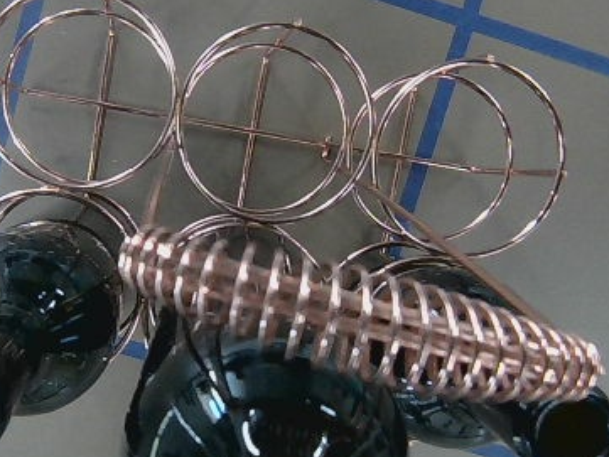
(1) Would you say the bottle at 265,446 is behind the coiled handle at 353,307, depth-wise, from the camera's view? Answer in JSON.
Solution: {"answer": true}
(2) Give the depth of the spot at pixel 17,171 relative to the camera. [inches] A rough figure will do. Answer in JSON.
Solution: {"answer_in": 17}
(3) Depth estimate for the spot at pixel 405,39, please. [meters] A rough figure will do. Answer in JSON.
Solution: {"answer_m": 0.46}
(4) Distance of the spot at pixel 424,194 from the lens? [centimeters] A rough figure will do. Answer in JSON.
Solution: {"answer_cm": 47}
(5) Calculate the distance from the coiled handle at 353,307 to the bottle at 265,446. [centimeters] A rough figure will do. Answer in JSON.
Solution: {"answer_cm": 4}
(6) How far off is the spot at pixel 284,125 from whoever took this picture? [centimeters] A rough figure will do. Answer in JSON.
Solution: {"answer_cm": 45}
